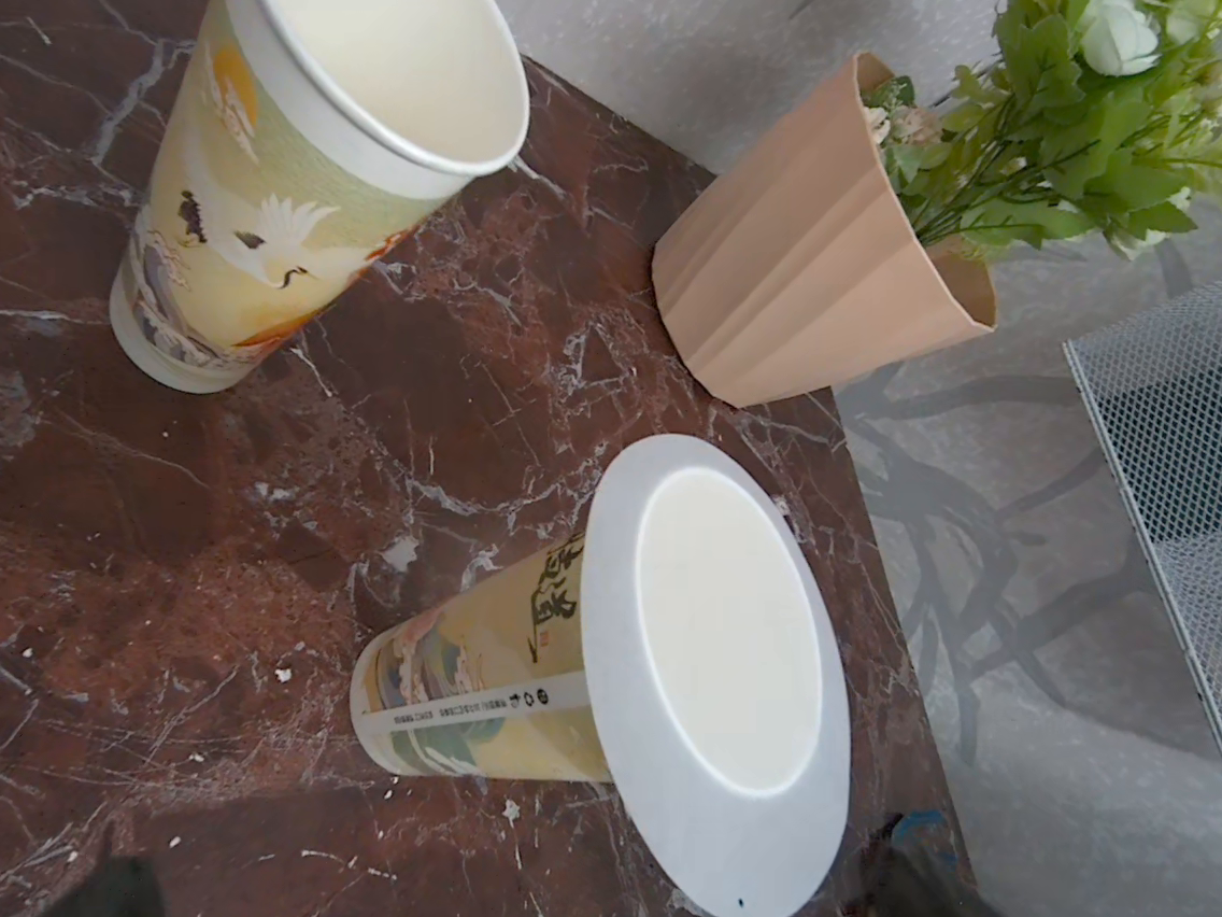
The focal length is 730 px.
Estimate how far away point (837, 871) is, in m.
0.50
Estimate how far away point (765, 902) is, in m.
0.18
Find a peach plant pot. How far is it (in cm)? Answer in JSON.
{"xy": [799, 284], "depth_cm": 47.7}
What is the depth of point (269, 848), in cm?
26.8
